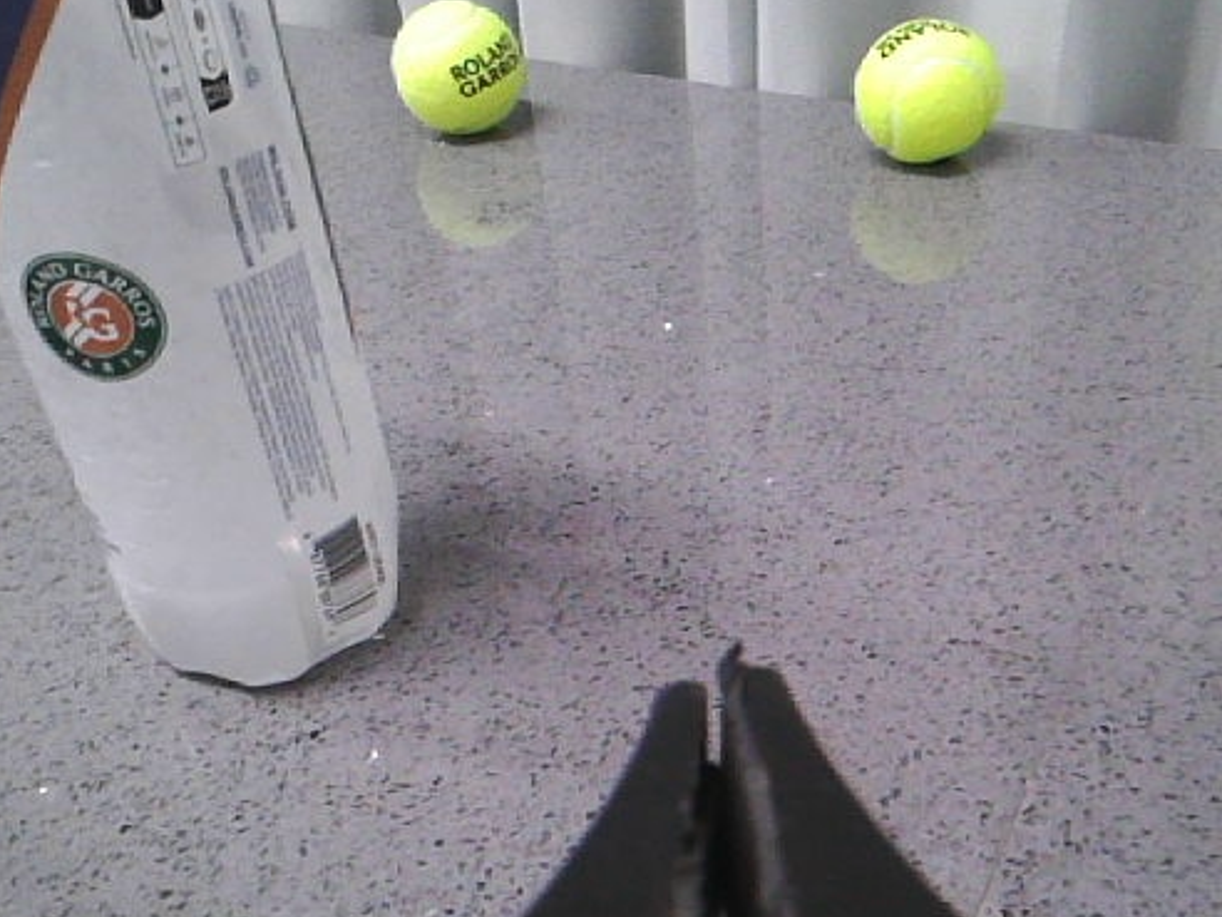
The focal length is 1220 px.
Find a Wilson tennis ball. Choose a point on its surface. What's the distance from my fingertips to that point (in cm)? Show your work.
Where the fingertips would meet: at (731, 769), depth ≈ 11.7 cm
Wilson tennis ball: at (455, 53), depth ≈ 62.3 cm
Ahead = object depth - fingertip depth = 62.3 - 11.7 = 50.6 cm
Right of the fingertips ≈ -12.7 cm
Down from the fingertips ≈ -22.5 cm
Distance = √(ahead² + right² + down²) = √(50.6² + (-12.7)² + (-22.5)²) = 56.8 cm
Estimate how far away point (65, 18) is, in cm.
22.5
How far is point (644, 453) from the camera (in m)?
0.41
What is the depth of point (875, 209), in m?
0.56
